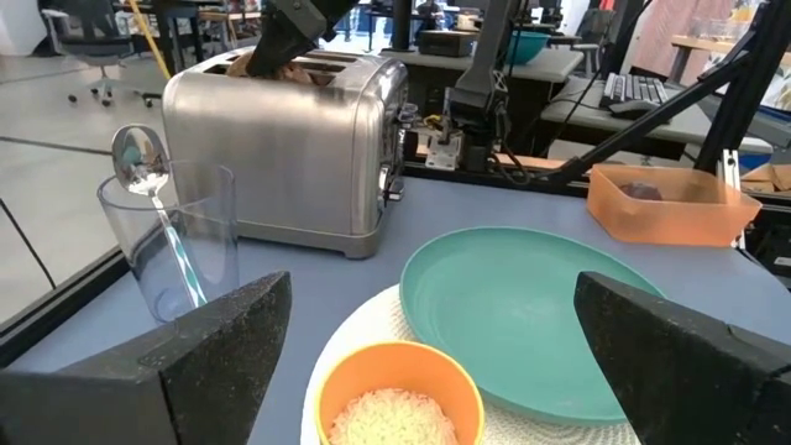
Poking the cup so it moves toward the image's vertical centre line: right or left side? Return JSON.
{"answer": "left"}

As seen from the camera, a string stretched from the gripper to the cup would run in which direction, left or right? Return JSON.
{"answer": "left"}

